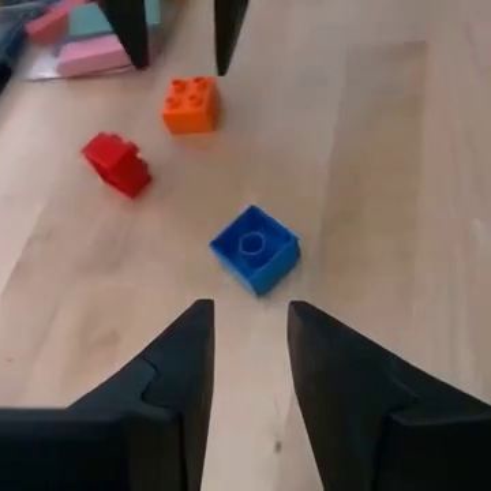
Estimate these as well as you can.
If the small blue cube seen at [257, 251] and the red block seen at [108, 152] were accidentally swapped, on which side of the red block seen at [108, 152] would the small blue cube seen at [257, 251] then be, left or right?
A. left
B. right
A
Sweeping your eyes across the image from left to right, which do you reach first, the red block seen at [108, 152] or the orange cube seen at [190, 111]?
A. the orange cube
B. the red block
B
Measuring distance in pixels from the image's bottom edge, which of the small blue cube seen at [257, 251] or the orange cube seen at [190, 111] is farther?
A. the orange cube
B. the small blue cube
A
